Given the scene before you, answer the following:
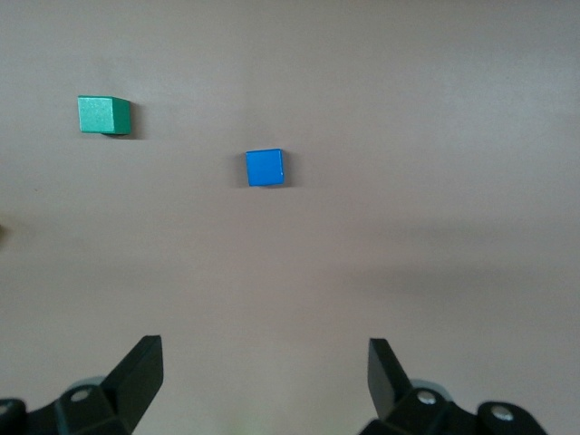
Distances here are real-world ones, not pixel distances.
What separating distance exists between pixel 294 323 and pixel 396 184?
28.8 centimetres

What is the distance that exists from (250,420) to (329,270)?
324 millimetres

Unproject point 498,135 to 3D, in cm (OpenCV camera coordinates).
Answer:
(31.7, -12.8, 53.5)

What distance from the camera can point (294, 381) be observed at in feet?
2.04

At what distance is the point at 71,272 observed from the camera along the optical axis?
1.919 feet

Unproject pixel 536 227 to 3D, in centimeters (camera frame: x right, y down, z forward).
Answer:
(39.5, 1.4, 56.3)

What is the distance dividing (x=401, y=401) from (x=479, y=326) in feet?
1.92

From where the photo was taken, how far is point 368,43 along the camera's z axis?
0.51 metres

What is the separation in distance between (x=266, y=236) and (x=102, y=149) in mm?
291

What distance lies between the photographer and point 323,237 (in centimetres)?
56.9

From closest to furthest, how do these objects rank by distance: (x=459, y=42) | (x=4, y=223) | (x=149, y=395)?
(x=149, y=395) → (x=459, y=42) → (x=4, y=223)

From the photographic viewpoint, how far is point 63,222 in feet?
1.86

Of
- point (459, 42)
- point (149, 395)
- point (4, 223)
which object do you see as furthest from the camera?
point (4, 223)

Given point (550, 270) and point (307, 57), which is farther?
point (550, 270)

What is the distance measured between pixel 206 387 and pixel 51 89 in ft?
1.81

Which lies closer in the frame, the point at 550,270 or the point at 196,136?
the point at 196,136

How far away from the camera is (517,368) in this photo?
61.3cm

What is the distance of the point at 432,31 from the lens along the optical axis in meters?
0.51

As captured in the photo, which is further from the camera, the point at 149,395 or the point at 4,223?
the point at 4,223

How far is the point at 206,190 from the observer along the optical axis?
0.56 metres

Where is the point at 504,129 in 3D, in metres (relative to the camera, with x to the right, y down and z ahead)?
(0.325, -0.138, 0.533)

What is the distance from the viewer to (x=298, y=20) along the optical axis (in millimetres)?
505

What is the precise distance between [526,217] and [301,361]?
17.51 inches
